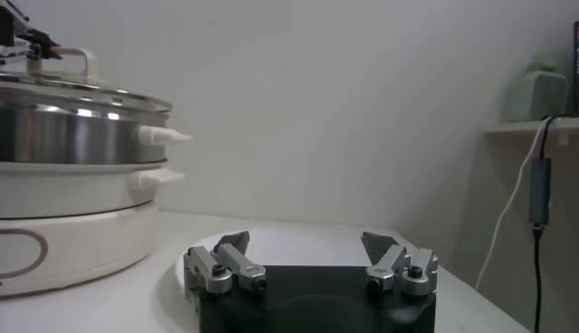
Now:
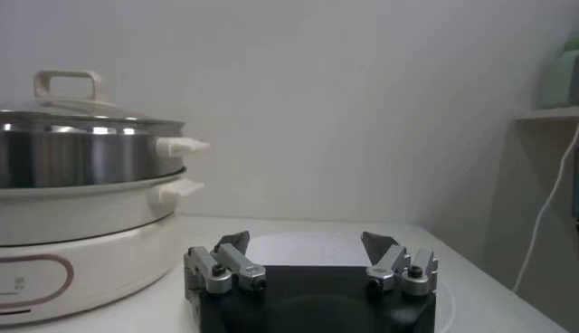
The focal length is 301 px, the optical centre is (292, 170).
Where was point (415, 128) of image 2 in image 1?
[392, 135]
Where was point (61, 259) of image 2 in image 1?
[36, 234]
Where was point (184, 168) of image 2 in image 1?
[165, 159]
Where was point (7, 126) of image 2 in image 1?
out of view
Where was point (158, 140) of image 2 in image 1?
[142, 127]
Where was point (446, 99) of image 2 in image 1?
[421, 109]
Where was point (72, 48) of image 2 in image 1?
[60, 39]
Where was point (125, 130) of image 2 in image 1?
[109, 115]
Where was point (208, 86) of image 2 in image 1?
[194, 84]
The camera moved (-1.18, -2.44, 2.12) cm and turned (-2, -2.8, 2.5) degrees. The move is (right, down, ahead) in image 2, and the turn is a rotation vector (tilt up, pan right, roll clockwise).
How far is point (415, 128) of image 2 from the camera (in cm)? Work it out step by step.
In image 1: (392, 135)
Lens distortion: small
Corrected for the turn = (392, 135) rotated by (2, 2.8, -2.5) degrees = (407, 119)
Parallax in y = 119 - 128 = -9 px, too small to triangulate
Depth by eye ~ 72.1 cm
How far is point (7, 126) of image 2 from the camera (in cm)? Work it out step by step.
In image 1: out of view, so can't triangulate
Depth by eye ~ 28.3 cm
